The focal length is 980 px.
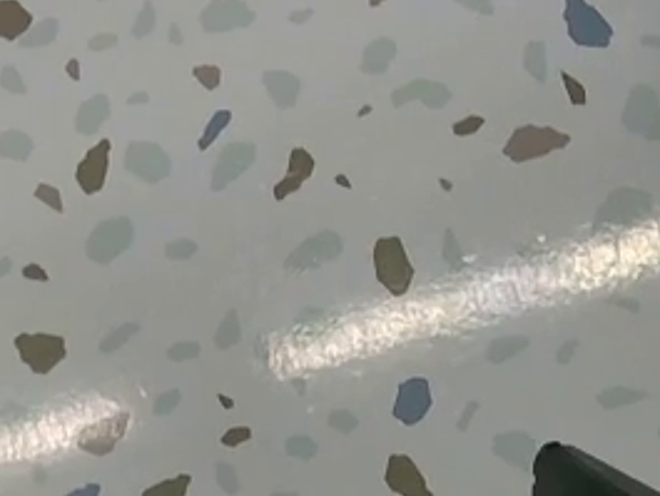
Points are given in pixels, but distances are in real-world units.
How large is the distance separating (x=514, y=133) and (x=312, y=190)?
70 mm

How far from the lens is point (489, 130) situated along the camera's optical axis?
0.338 m

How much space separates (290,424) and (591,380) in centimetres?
9.8

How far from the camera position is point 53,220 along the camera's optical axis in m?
0.352

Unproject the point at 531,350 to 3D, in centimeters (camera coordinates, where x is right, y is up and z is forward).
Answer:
(6.5, -3.3, 32.1)

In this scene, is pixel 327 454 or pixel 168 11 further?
pixel 168 11

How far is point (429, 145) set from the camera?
0.340 m

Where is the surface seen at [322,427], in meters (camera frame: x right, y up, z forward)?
(-0.003, -0.060, 0.324)

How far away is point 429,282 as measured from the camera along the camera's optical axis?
0.330 meters

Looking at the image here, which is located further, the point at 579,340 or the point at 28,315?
the point at 28,315

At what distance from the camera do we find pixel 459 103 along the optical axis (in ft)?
1.120

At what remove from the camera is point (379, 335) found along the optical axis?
0.328 metres

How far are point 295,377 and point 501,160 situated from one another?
0.100m

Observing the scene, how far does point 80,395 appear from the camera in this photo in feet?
1.107

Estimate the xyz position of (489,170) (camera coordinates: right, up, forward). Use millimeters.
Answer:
(52, 25, 335)

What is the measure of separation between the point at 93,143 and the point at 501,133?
14.4cm

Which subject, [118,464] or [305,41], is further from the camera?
[305,41]

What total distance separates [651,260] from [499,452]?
3.07 inches

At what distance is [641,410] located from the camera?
312mm

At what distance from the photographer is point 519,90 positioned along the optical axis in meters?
0.339

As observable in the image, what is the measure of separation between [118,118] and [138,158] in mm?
17
